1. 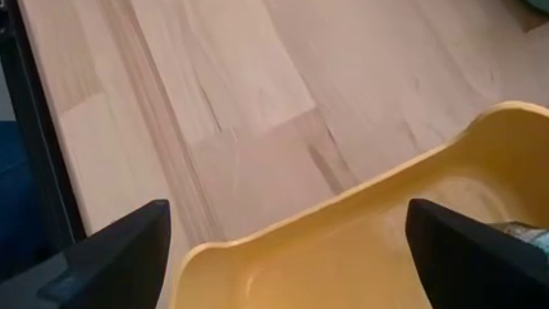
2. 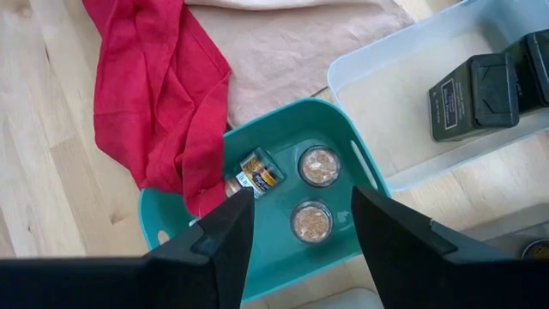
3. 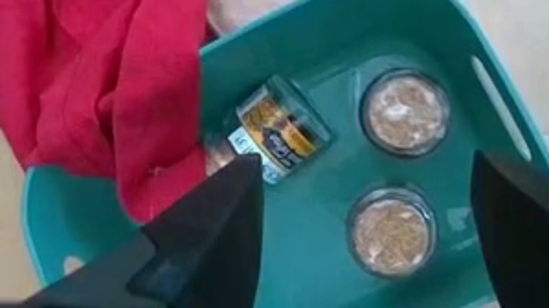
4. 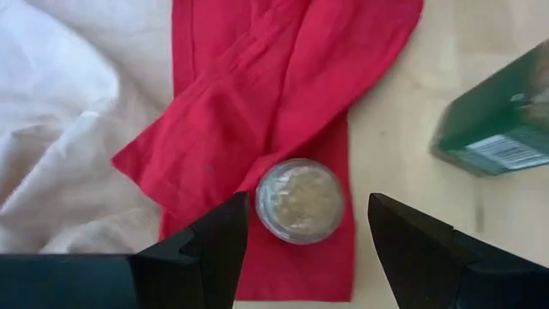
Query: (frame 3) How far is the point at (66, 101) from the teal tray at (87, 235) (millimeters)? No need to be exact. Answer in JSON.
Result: {"result_mm": 70}
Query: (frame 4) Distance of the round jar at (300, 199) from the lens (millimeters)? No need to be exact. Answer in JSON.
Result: {"result_mm": 124}
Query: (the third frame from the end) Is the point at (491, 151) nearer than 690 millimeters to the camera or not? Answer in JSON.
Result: {"result": true}
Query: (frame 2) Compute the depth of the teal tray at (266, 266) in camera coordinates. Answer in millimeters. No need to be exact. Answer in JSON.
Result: {"result_mm": 300}
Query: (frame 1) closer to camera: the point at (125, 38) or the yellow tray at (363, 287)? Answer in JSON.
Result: {"result": "yellow tray at (363, 287)"}
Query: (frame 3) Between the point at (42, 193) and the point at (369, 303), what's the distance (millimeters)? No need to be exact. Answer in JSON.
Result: {"result_mm": 162}
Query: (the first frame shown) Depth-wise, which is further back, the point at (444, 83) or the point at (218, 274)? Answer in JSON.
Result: {"result": "point at (444, 83)"}
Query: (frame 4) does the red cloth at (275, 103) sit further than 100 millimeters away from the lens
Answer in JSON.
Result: {"result": true}
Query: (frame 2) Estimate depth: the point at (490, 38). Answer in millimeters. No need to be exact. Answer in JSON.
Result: {"result_mm": 286}
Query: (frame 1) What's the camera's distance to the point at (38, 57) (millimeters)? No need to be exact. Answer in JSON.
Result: {"result_mm": 339}
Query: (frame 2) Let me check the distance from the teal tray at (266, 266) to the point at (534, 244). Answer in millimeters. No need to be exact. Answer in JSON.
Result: {"result_mm": 259}
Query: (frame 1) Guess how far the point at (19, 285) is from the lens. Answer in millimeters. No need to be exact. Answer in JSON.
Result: {"result_mm": 61}
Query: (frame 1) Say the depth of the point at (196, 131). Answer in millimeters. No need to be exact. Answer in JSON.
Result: {"result_mm": 299}
